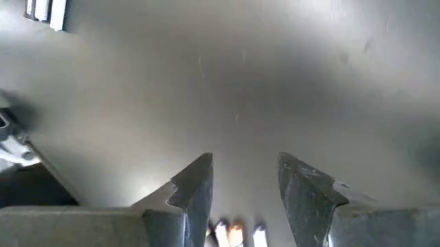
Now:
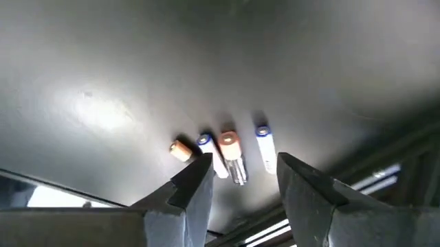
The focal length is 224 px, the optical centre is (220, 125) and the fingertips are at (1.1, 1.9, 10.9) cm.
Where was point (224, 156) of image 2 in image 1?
[231, 239]
